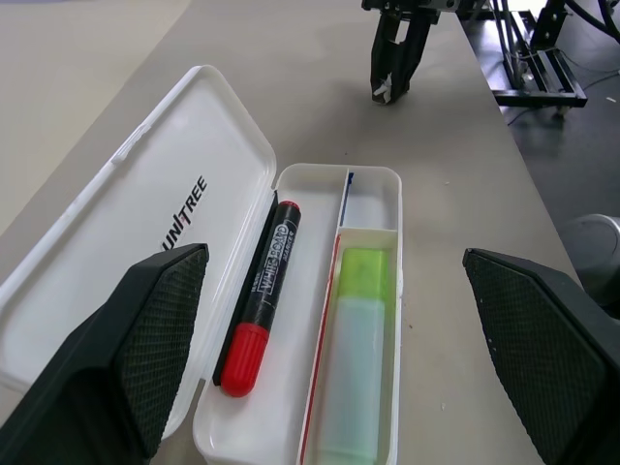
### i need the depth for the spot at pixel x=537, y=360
about 7 cm

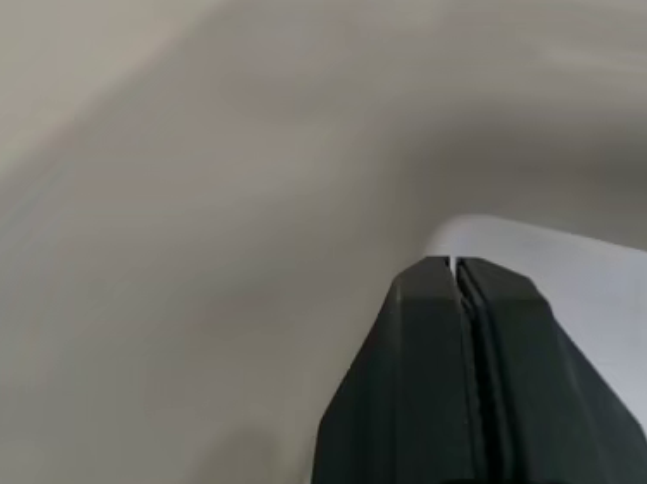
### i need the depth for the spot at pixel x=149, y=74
about 37 cm

